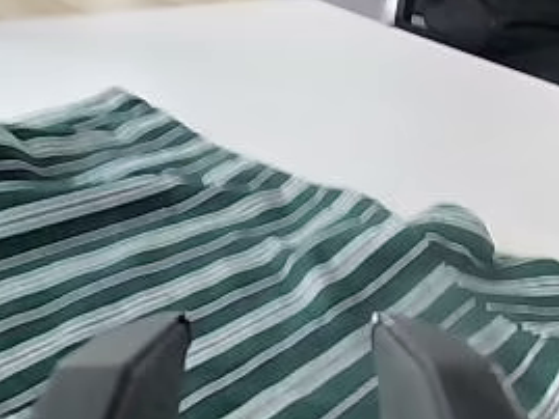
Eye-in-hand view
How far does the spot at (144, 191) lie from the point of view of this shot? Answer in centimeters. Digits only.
31.6

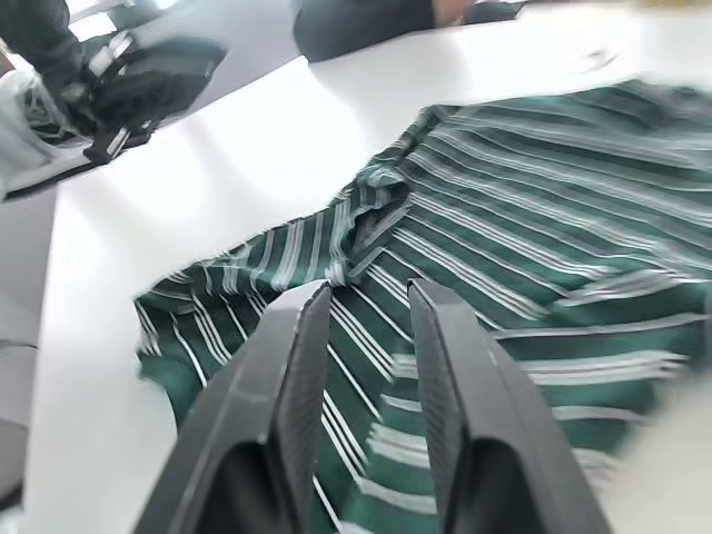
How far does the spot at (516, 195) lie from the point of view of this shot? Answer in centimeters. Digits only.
25.8

